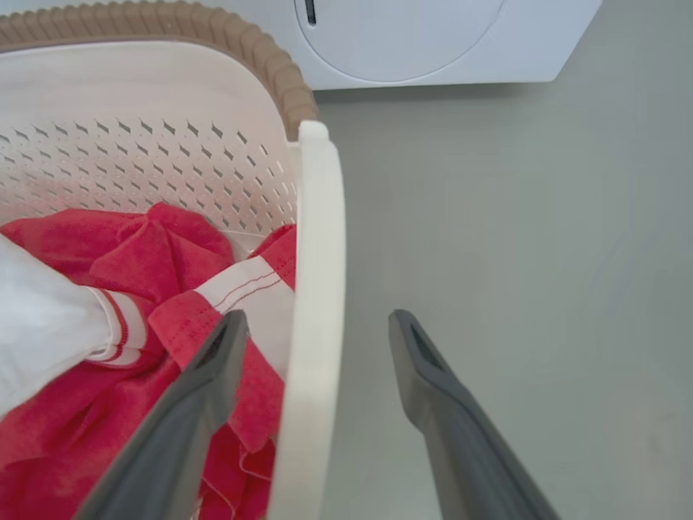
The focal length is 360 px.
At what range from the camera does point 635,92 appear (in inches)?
10.53

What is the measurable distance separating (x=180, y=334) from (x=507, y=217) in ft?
0.708

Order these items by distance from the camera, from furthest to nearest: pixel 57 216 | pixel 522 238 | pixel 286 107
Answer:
pixel 522 238, pixel 57 216, pixel 286 107

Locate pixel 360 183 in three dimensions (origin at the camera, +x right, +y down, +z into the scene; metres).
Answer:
(0.010, -0.054, 0.255)

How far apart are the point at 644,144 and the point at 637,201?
0.045m

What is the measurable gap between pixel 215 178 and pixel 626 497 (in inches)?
11.22

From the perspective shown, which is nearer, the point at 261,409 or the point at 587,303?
the point at 261,409

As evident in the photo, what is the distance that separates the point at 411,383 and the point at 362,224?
168 millimetres

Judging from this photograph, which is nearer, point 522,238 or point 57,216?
point 57,216

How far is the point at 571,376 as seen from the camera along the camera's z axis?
0.222 m

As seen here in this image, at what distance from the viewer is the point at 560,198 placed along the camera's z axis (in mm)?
251

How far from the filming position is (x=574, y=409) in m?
0.218

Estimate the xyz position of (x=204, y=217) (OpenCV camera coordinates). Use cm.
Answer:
(-8.5, -2.5, 20.8)

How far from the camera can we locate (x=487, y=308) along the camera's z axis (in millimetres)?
235

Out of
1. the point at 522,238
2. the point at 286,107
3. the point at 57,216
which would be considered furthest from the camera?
the point at 522,238

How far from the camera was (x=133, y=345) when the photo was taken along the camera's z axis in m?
0.139

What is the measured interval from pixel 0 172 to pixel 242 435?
0.643 ft

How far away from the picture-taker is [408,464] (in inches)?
8.38

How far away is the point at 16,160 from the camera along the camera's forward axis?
169 millimetres

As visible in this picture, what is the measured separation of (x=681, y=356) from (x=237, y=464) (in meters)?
0.258

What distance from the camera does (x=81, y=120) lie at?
0.496 ft

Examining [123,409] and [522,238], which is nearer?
[123,409]

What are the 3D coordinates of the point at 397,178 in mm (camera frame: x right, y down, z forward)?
(36, -57, 257)
